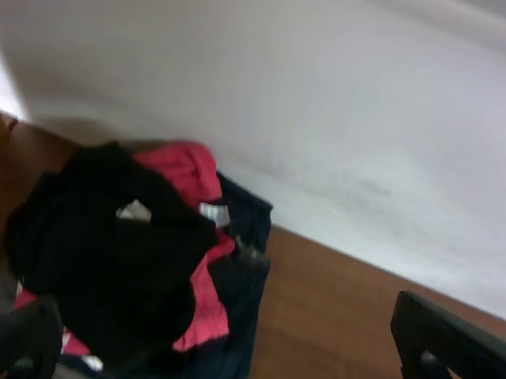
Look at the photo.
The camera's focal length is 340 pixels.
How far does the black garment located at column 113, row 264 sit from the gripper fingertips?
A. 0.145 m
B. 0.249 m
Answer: B. 0.249 m
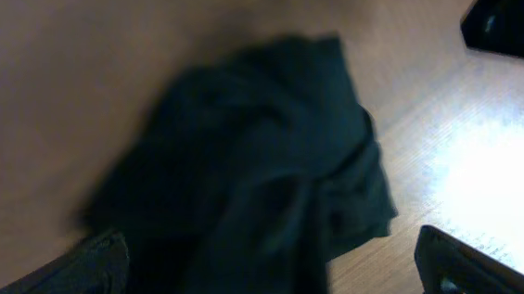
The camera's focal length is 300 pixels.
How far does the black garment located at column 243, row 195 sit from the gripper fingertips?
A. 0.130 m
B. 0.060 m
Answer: A. 0.130 m
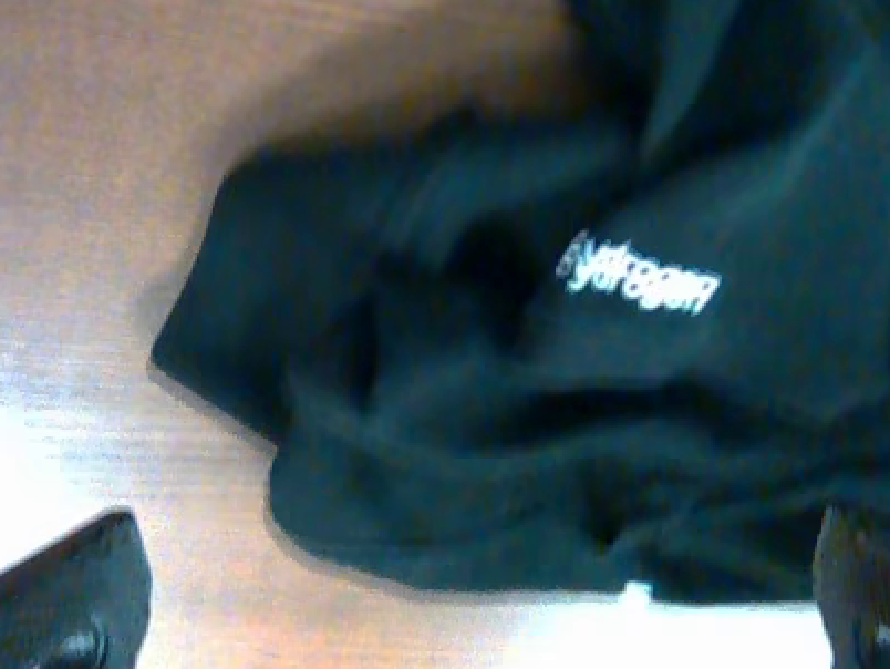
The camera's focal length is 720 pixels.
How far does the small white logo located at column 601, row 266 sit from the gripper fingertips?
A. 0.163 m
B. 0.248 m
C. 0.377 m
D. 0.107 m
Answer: D. 0.107 m
